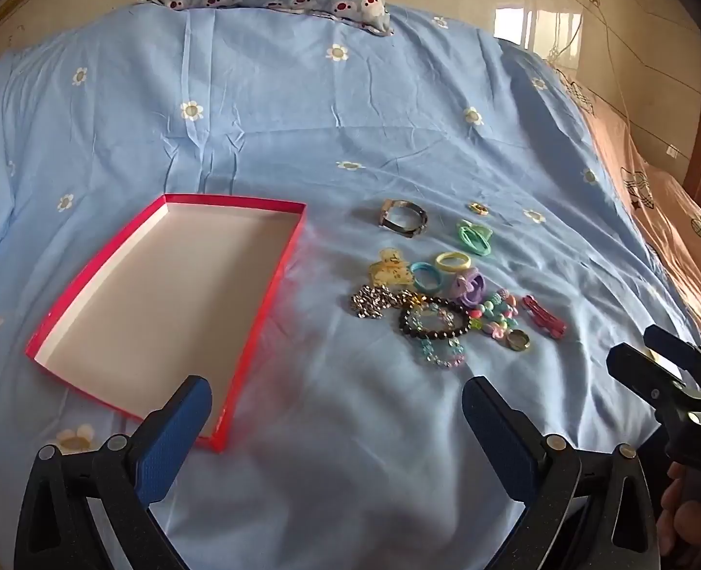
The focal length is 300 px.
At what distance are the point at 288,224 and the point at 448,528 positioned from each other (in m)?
0.337

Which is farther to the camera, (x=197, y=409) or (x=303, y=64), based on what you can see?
(x=303, y=64)

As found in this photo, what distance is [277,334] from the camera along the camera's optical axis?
0.752 feet

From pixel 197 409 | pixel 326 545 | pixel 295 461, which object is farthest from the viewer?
pixel 295 461

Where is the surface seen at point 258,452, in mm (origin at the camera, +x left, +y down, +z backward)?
(56, 103, -157)

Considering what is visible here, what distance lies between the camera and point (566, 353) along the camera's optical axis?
21.9 cm

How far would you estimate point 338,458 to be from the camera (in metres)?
0.153

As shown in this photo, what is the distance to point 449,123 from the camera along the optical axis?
555mm

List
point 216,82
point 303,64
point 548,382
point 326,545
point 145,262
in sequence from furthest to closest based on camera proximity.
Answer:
point 303,64 > point 216,82 > point 145,262 > point 548,382 > point 326,545

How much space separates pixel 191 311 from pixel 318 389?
0.137m

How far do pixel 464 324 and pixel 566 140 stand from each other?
64.4 cm

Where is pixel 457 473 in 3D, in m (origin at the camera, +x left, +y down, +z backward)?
(-0.066, 0.112, -0.145)

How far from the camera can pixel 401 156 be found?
519 millimetres

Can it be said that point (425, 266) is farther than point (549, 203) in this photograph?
No

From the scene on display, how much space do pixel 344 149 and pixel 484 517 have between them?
1.827 ft

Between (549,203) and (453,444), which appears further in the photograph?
(549,203)

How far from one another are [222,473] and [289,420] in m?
0.057

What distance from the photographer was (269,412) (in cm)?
17.9

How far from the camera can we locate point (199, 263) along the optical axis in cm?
28.7

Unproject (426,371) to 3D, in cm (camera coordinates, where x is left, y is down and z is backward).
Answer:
(-5.6, 6.2, -20.6)

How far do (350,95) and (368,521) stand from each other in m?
0.649

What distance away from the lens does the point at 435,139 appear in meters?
0.545

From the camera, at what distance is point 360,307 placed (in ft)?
0.847
